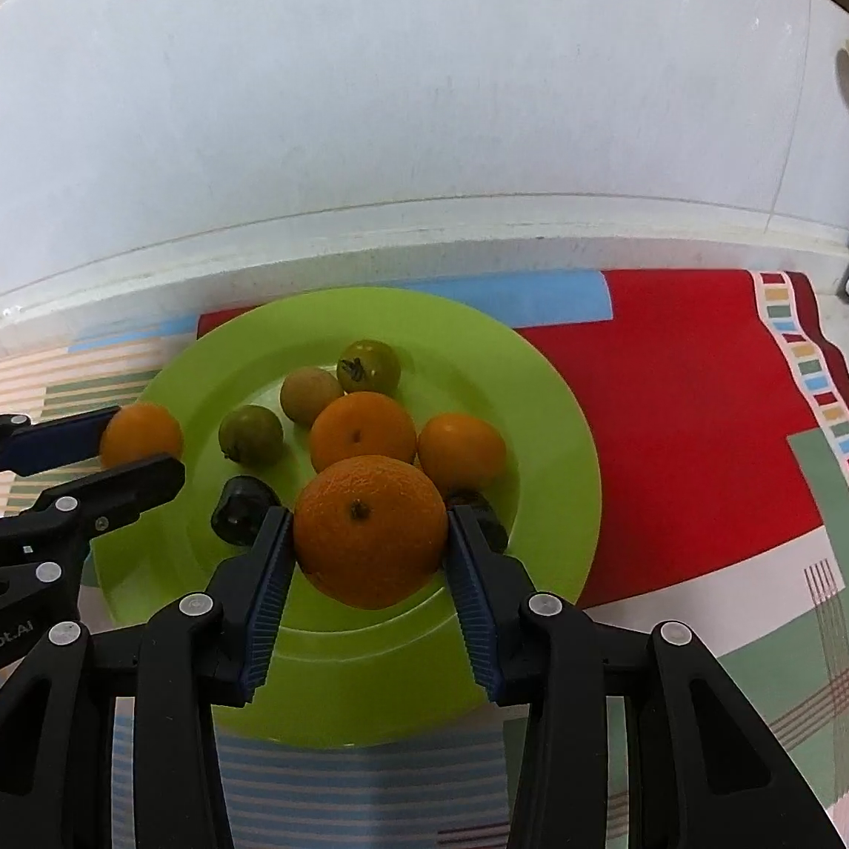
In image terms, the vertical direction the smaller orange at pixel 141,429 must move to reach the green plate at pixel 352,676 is down.
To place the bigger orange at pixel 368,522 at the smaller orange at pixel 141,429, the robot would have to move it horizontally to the left in the image.
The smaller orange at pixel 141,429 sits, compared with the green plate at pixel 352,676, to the left in the photo.
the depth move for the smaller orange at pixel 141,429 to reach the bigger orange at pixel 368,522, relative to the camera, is closer
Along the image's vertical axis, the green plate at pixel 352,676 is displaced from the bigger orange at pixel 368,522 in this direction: down.
